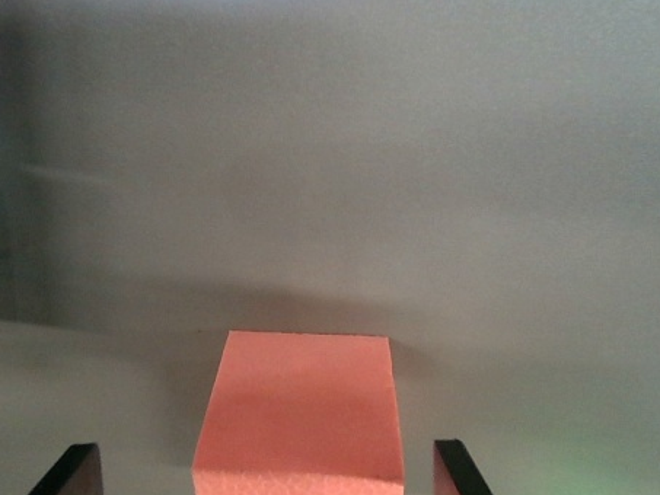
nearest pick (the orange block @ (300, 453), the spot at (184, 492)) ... the orange block @ (300, 453)
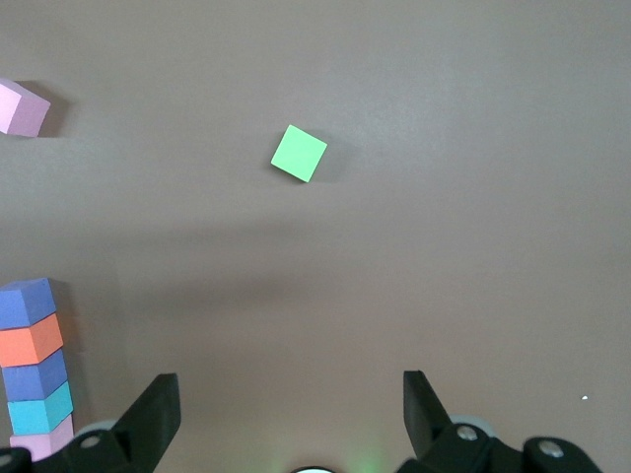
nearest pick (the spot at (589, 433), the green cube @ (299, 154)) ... the green cube @ (299, 154)
